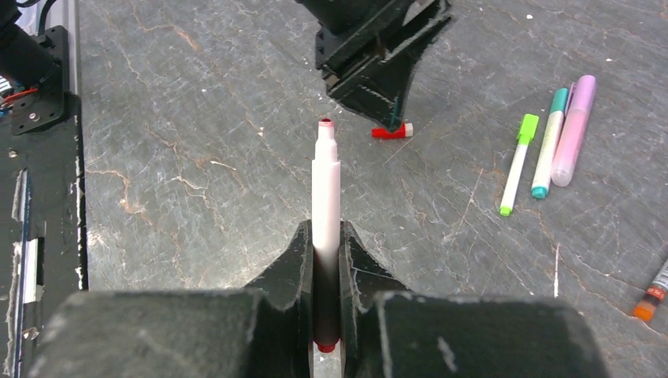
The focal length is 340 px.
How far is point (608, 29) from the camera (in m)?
0.370
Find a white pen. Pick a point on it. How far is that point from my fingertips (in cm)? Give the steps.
Where the fingertips would meet: pixel (328, 228), depth ≈ 15.0 cm
White pen: pixel (325, 185), depth ≈ 10.6 cm
Ahead = object depth - fingertip depth = 10.6 - 15.0 = -4.4 cm
Right of the fingertips ≈ 0.0 cm
Down from the fingertips ≈ -1.8 cm
Total distance = √(ahead² + right² + down²) = √((-4.4)² + 0.0² + (-1.8)²) = 4.8 cm
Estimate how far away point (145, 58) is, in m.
0.466
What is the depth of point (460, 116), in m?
0.349
